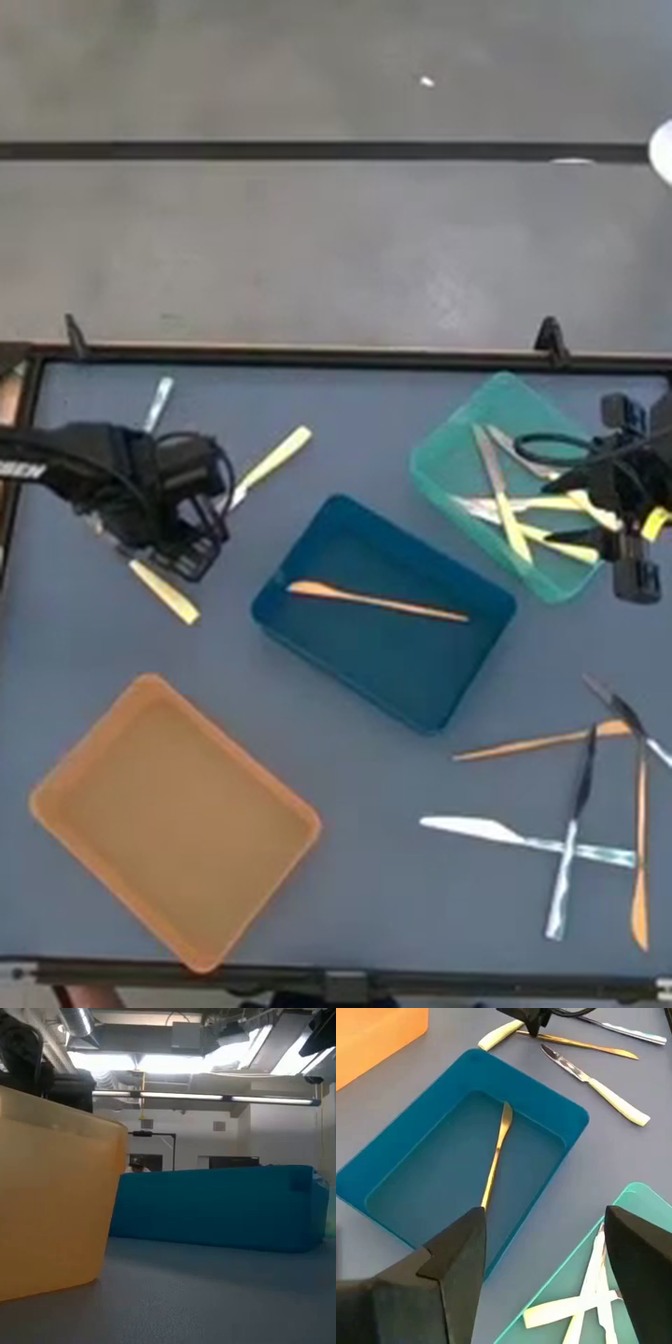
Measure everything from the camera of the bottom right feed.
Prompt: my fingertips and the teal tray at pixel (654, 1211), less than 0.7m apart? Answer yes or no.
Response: yes

